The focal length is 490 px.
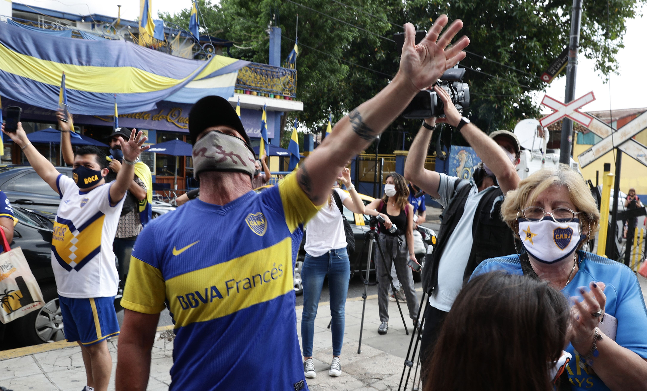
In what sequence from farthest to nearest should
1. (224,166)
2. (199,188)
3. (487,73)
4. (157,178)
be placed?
(487,73) → (157,178) → (199,188) → (224,166)

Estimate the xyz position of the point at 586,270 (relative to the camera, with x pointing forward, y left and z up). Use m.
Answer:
(2.01, -1.09, -0.31)

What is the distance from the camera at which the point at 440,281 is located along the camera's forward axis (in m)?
3.26

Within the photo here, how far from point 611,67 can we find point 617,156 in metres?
18.6

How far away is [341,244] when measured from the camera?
4.66 meters

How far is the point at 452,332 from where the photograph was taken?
1268 mm

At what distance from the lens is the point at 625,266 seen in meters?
1.89

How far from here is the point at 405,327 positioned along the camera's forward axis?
571 cm

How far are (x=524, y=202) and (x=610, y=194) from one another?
6.38 meters

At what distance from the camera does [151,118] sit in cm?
1670

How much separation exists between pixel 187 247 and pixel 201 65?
663 inches

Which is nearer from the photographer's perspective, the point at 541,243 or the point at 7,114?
the point at 541,243

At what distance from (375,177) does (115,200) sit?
705 inches

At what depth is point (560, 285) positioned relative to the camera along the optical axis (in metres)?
2.08

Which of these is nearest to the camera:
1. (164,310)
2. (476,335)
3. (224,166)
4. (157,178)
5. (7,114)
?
(476,335)

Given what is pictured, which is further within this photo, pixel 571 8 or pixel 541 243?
pixel 571 8

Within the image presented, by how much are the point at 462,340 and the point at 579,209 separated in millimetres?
1251

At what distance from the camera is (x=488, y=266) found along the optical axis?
7.09 ft

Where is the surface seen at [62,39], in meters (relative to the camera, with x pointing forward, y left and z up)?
(14.23, 7.63, 4.58)

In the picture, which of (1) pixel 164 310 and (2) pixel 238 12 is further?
(2) pixel 238 12

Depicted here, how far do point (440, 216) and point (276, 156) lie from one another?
1663 centimetres

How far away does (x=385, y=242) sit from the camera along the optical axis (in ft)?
20.6

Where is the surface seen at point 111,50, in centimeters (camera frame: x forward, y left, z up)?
(1513, 661, 453)
